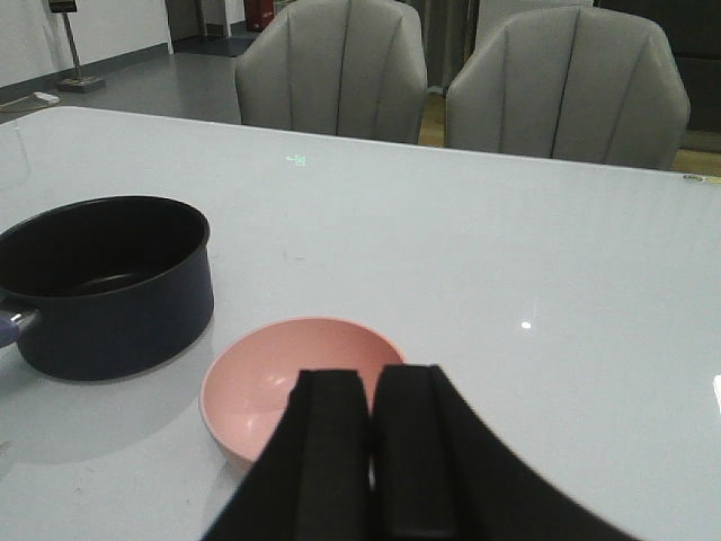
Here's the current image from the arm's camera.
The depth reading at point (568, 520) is 6.5 centimeters.
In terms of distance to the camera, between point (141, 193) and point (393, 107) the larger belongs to point (393, 107).
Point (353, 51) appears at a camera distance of 136.5 centimeters.
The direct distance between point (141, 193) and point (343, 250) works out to 30.9 centimeters.
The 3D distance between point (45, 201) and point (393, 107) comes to 80.3 centimeters.
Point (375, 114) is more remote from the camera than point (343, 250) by 74.3 centimeters.
